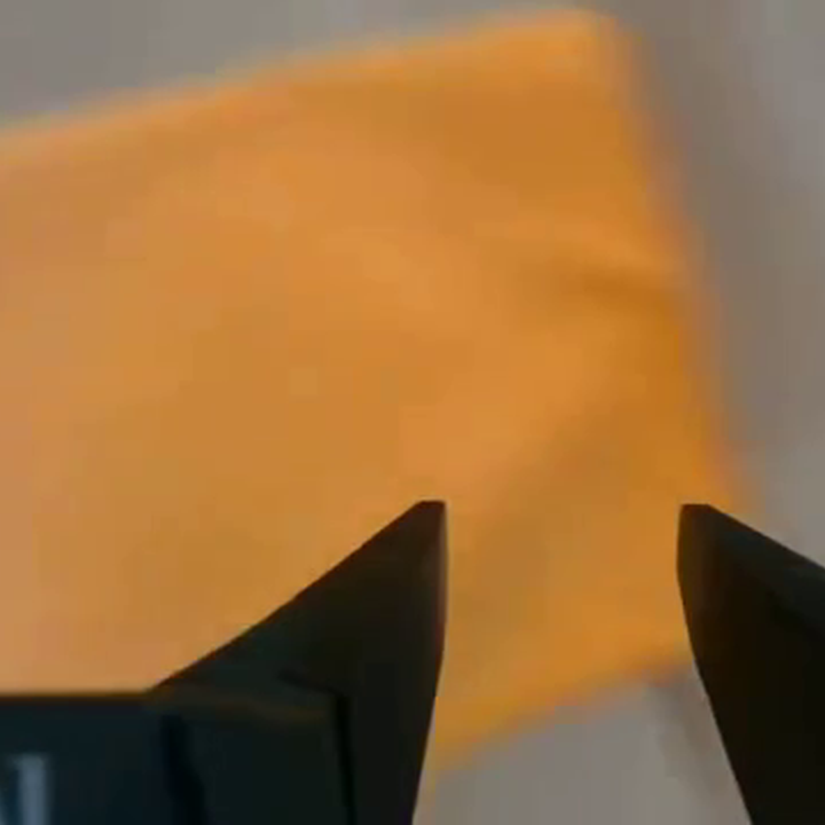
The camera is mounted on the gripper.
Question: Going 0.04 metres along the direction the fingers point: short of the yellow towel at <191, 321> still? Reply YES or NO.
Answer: YES

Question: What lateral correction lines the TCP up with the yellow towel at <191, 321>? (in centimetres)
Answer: Left by 8.5 centimetres

